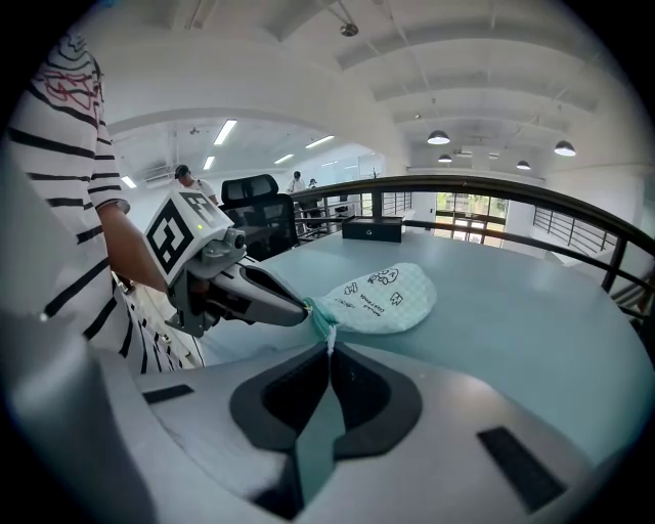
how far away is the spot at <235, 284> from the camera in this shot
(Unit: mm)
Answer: Approximately 140 mm.
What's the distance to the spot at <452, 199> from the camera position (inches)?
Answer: Roughly 167.0 in from the viewpoint.
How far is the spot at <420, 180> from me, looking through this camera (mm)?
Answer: Estimated at 610 mm.
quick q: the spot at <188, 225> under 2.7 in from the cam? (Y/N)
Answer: N
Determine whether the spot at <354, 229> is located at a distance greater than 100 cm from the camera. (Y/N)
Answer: N
